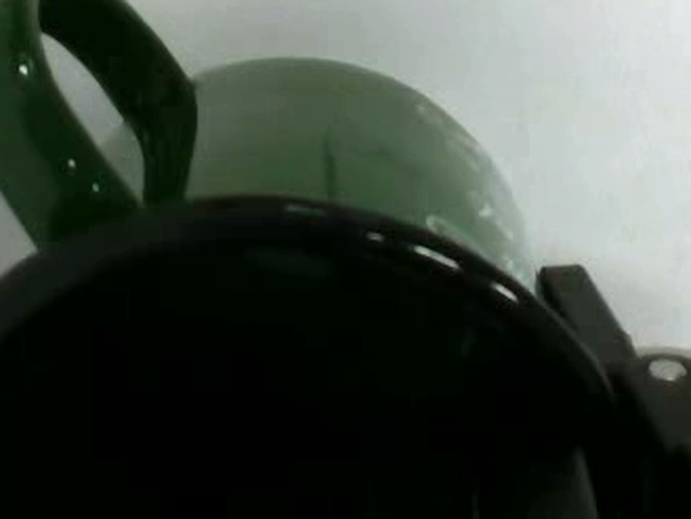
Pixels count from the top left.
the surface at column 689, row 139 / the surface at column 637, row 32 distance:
23 millimeters.
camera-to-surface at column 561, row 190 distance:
252 millimeters.
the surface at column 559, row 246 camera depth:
254 millimeters.
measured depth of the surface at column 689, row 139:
248 millimeters.
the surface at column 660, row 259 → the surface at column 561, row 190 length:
24 millimeters.
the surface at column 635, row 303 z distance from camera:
256 millimeters.
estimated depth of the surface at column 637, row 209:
251 millimeters.
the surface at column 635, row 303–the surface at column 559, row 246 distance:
19 millimeters.
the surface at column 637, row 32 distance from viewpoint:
244 millimeters.
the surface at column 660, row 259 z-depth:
253 millimeters.
